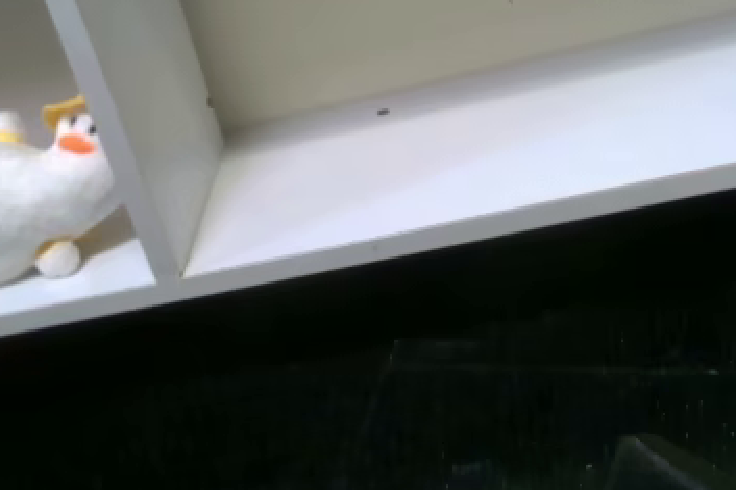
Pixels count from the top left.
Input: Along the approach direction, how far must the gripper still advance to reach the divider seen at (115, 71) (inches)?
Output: 8.5
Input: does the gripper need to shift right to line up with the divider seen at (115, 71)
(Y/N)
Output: N
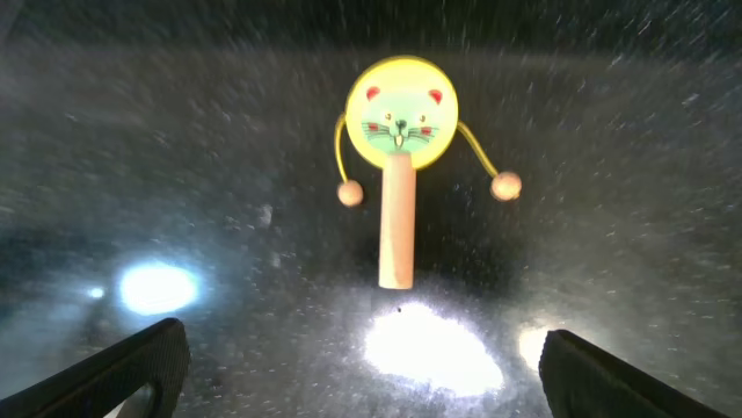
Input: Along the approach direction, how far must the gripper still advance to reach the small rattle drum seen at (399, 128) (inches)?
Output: 3.6
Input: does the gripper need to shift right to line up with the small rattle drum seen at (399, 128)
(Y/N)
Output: Y
